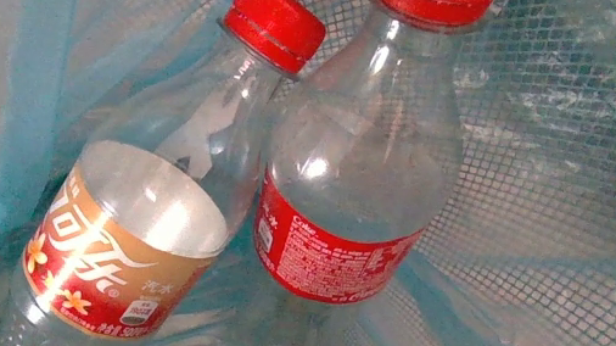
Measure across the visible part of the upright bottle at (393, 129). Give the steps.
Physical size ≈ 5.7 cm
Edge pixels: (290, 102), (461, 147)
Apparent size = √((461 − 290)² + (147 − 102)²) = 177 px
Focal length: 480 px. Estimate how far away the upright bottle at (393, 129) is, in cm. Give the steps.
Distance from the camera = focal length × physical size ÷ apparent size = 480 × 5.7 ÷ 177 = 15.5 cm
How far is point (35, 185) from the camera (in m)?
0.192
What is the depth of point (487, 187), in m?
0.160
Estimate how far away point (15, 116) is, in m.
0.160
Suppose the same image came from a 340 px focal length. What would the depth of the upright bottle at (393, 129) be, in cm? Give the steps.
Distance from the camera = focal length × physical size ÷ apparent size = 340 × 5.7 ÷ 177 = 10.9 cm
